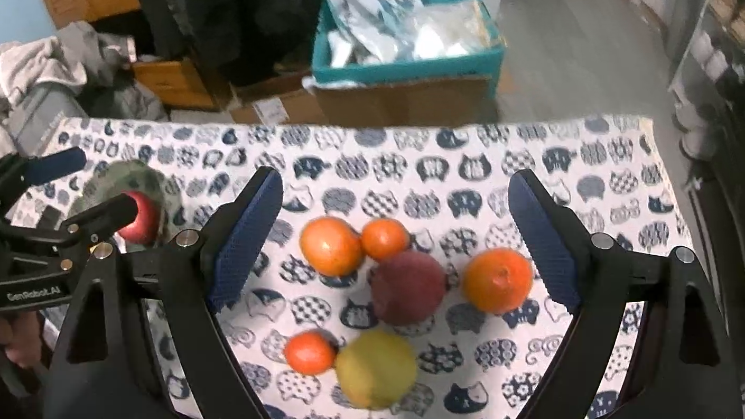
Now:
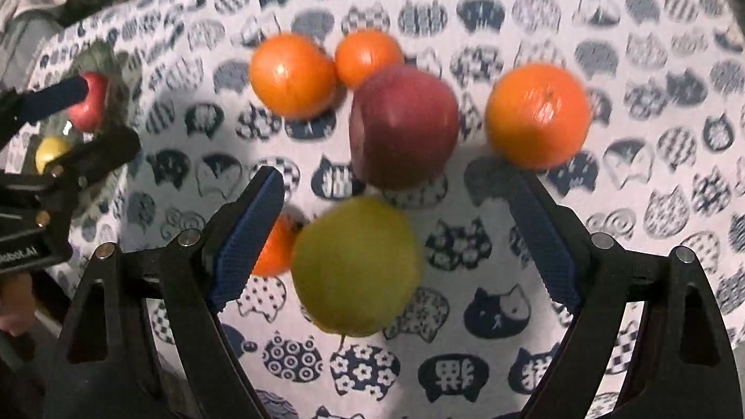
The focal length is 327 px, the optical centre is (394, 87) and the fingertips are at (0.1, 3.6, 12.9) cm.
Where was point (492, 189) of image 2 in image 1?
[464, 324]
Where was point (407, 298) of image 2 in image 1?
[406, 389]
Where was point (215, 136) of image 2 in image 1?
[262, 275]
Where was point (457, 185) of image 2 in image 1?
[440, 321]
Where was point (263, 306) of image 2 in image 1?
[302, 394]
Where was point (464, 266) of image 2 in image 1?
[444, 370]
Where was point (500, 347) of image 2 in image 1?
[468, 418]
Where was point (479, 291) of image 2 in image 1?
[454, 386]
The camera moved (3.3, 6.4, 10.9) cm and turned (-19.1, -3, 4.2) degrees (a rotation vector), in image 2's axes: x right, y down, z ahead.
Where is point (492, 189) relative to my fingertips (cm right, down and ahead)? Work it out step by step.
In image 1: (464, 324)
Lens distortion: too large to triangulate
Estimated depth ≈ 19.7 cm
Right of the camera ≈ 6.3 cm
Down from the camera ≈ 6.6 cm
Offset = (right, down, depth) − fingertips = (6.3, 6.6, 19.7) − (0.1, 3.6, 12.9) = (6.2, 3.0, 6.8) cm
Would the fingertips close on that exact spot? no
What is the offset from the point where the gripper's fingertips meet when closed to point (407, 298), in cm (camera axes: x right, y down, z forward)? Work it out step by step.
In image 1: (406, 389)
Lens distortion: too large to triangulate
Estimated depth ≈ 13.7 cm
Right of the camera ≈ 0.7 cm
Down from the camera ≈ 10.5 cm
Offset = (right, down, depth) − fingertips = (0.7, 10.5, 13.7) − (0.1, 3.6, 12.9) = (0.6, 6.9, 0.8) cm
Would the fingertips close on that exact spot? no
